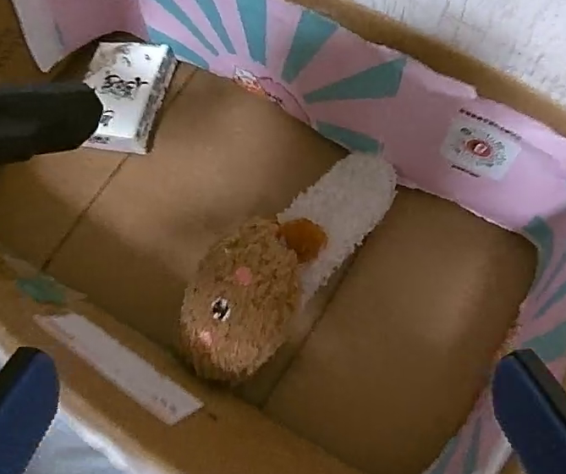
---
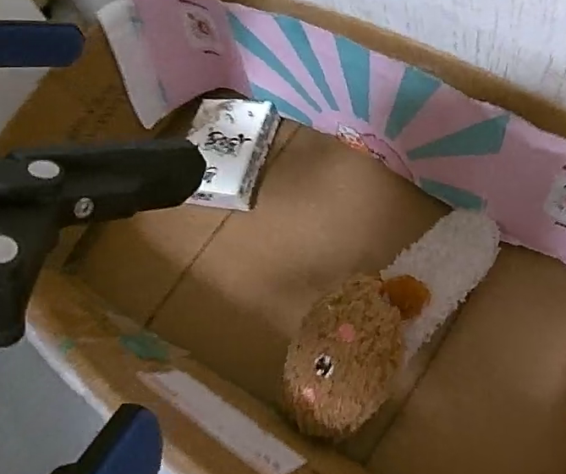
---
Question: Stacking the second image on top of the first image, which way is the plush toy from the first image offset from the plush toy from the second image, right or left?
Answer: left

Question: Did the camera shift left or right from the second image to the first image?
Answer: right

